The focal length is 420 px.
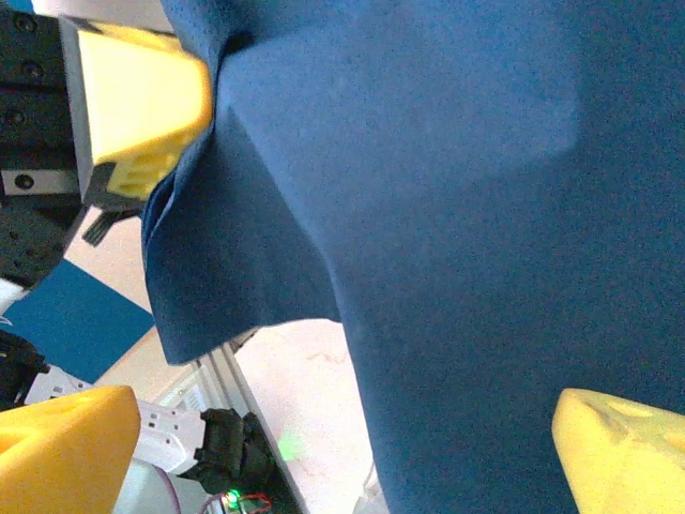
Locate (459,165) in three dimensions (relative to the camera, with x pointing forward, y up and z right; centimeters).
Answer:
(9.2, 2.0, 2.6)

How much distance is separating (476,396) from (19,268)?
27.8cm

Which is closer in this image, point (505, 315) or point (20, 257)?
point (505, 315)

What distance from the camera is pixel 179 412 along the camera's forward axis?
50.9 centimetres

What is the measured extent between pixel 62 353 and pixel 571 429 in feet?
2.758

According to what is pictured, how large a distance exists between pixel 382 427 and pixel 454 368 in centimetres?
2.4

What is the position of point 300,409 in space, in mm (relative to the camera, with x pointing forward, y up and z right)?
(650, -236, -62)

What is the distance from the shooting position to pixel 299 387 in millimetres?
679

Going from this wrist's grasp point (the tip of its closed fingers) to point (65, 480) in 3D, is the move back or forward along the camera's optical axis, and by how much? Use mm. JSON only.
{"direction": "back", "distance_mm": 22}

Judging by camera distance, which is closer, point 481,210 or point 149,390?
point 481,210

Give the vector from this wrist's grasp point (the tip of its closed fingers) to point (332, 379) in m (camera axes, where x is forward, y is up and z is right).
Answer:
(0.560, -0.157, -0.014)

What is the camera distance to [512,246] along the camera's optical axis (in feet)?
0.310

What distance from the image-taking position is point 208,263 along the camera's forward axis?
13.4cm

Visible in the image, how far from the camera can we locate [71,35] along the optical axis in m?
0.120

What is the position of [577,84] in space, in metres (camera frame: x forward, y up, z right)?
(0.086, 0.036, 0.049)

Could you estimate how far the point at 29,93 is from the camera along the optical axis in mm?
147

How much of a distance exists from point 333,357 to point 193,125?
603 millimetres

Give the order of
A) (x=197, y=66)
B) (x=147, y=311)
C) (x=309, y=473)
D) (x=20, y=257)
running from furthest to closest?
(x=147, y=311)
(x=309, y=473)
(x=20, y=257)
(x=197, y=66)

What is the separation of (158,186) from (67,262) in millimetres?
653

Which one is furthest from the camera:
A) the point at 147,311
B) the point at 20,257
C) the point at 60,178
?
the point at 147,311

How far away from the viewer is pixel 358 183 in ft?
0.311

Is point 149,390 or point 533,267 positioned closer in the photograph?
point 533,267

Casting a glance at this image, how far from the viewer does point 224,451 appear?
519mm

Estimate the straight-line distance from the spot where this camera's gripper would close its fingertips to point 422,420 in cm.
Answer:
2.4

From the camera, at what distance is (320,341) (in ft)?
2.345

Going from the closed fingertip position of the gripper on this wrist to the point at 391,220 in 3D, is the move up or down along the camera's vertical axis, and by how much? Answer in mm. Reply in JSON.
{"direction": "up", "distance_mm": 42}
